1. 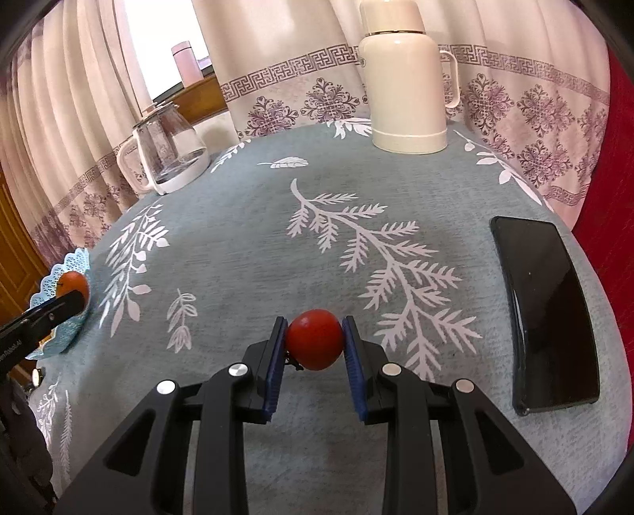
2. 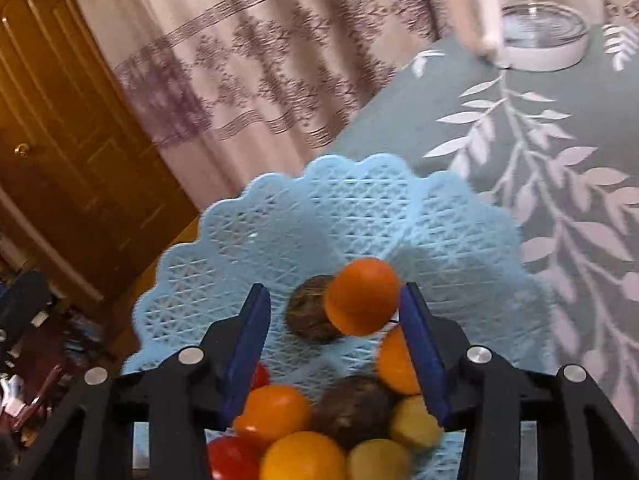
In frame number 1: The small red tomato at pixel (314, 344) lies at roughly 10 cm from the camera.
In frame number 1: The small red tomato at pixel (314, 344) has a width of 3 cm.
